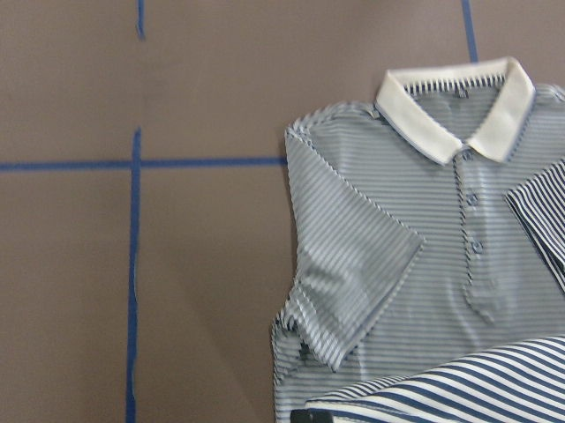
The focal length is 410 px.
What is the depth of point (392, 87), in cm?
48.0
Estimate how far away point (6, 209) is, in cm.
43.1
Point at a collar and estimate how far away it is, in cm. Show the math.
Position in the image: (495, 137)
Edge pixels: (389, 122), (530, 106)
Span in pixels = sqrt((530 - 389)**2 + (122 - 106)**2) = 142 px
True span ~ 17.3 cm
Depth = focal length * true span / span in pixels = 410 * 17.3 / 142 = 50.0 cm
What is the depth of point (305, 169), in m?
0.46
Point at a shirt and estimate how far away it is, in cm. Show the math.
Position in the image: (422, 273)
Edge pixels: (297, 240), (531, 240)
Span in pixels = 531 - 297 = 234 px
True span ~ 26.2 cm
Depth = focal length * true span / span in pixels = 410 * 26.2 / 234 = 45.9 cm
